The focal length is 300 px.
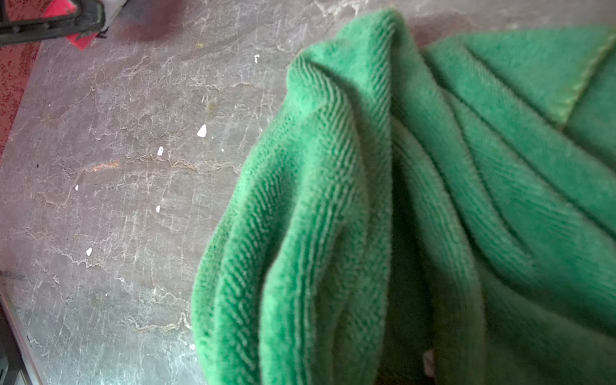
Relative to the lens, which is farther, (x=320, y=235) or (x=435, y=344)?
(x=435, y=344)

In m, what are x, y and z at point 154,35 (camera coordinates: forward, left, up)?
(0.276, 0.143, 0.136)

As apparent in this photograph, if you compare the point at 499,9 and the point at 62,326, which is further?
the point at 62,326

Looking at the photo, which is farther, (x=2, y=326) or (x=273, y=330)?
(x=2, y=326)

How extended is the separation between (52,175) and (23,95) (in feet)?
0.877

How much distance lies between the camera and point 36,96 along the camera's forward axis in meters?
0.452

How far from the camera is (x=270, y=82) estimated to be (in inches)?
7.21

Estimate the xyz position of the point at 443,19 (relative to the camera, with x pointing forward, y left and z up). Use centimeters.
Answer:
(13.3, -5.8, 7.0)

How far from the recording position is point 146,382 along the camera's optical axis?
0.188 m

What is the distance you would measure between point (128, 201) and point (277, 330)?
0.751ft

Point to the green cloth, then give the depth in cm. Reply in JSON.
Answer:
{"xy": [477, 236], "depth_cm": 9.3}

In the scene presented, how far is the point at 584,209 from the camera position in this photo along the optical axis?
0.268ft

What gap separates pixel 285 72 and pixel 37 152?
417mm

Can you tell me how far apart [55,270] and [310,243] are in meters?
0.345

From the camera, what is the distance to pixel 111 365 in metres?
0.211

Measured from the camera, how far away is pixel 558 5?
0.367 ft

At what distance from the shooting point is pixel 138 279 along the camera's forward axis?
0.214 m

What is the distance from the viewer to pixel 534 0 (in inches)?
4.59
